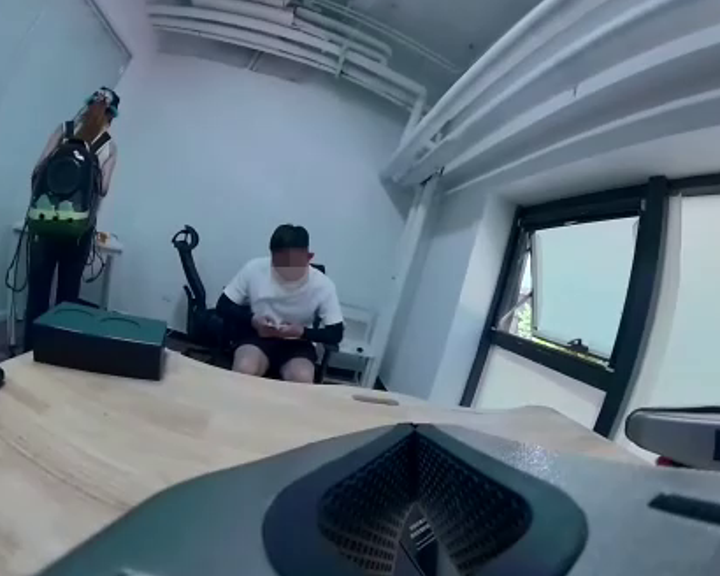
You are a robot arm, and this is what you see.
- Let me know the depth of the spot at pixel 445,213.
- Around 204.9 cm.
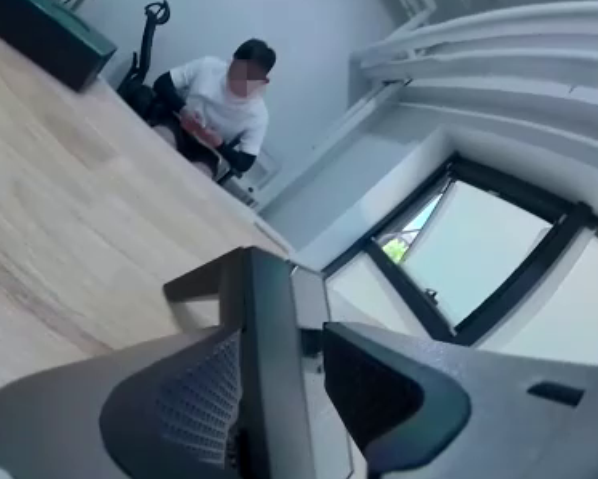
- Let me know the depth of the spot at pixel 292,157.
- Around 217.8 cm.
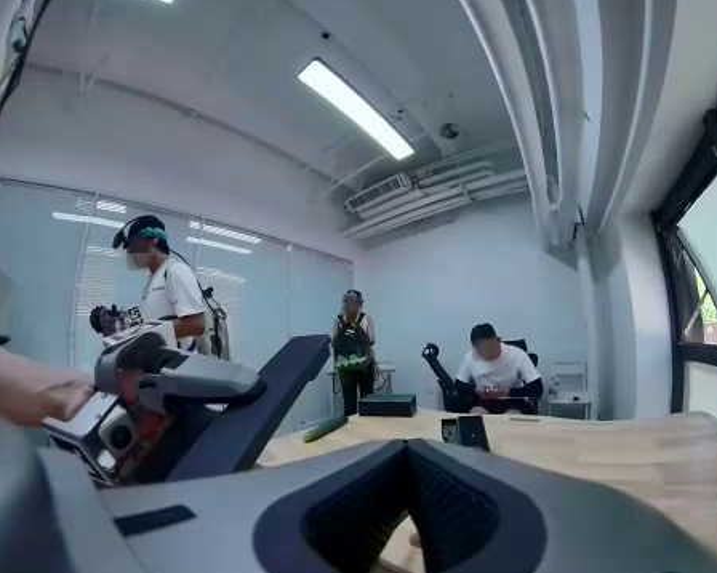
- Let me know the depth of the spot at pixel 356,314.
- Around 247.2 cm.
